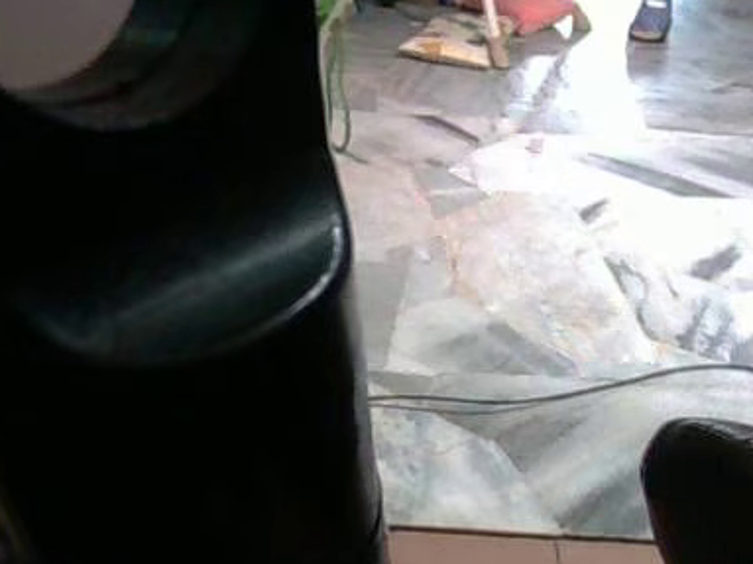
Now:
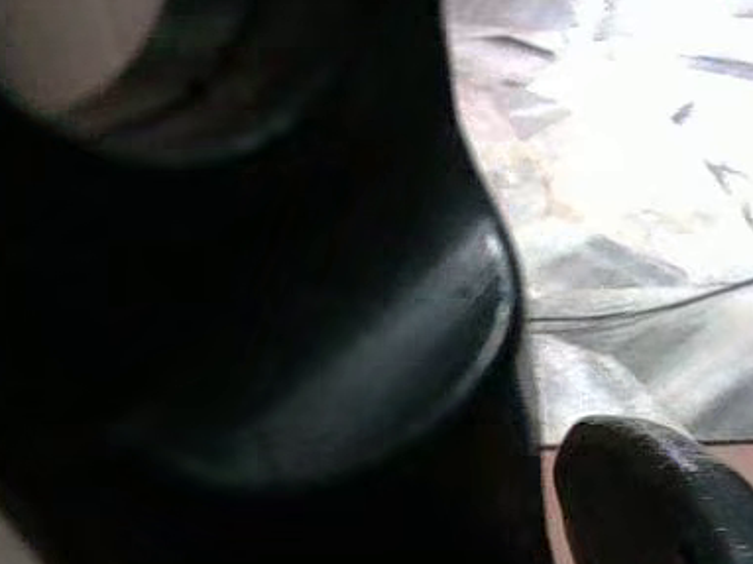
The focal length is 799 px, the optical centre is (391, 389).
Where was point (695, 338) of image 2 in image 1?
[576, 431]
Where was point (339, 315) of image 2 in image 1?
moved
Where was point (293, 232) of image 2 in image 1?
moved
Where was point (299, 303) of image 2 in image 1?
moved
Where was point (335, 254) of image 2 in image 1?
moved
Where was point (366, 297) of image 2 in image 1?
moved
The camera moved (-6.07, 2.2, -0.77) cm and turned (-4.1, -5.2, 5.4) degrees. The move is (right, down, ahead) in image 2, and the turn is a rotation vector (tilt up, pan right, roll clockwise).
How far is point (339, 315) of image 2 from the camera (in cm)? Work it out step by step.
Match in image 1: it moved, so can't triangulate
Depth ≈ 6.4 cm
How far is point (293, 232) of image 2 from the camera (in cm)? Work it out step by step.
Match in image 1: it moved, so can't triangulate
Depth ≈ 6.3 cm
